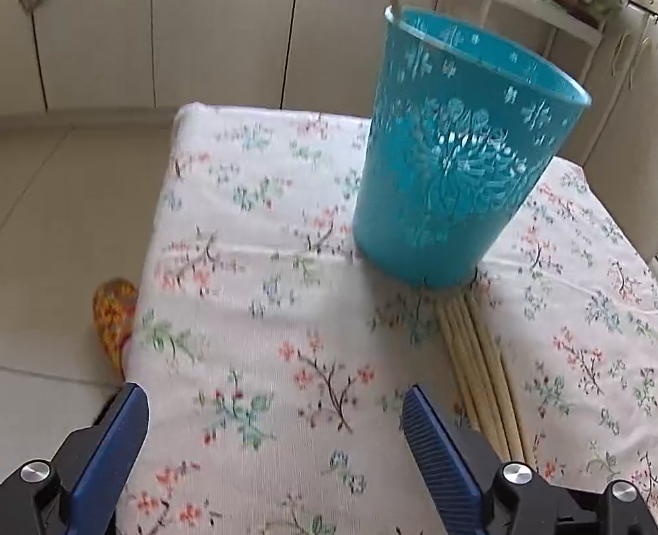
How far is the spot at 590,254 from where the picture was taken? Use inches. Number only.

14.2

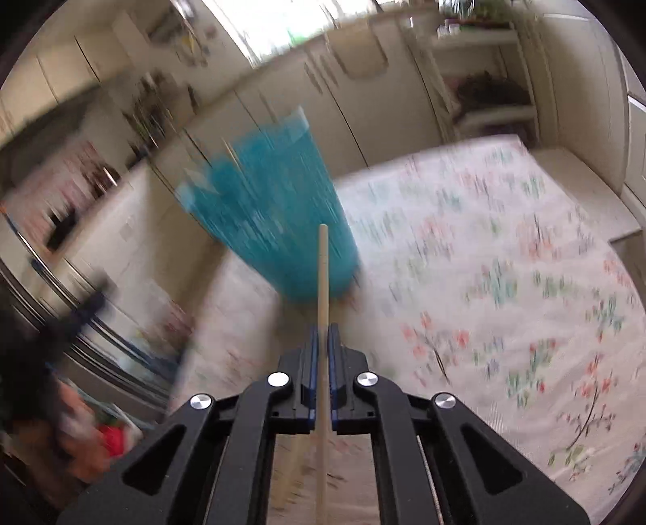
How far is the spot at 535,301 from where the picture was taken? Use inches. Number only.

5.4

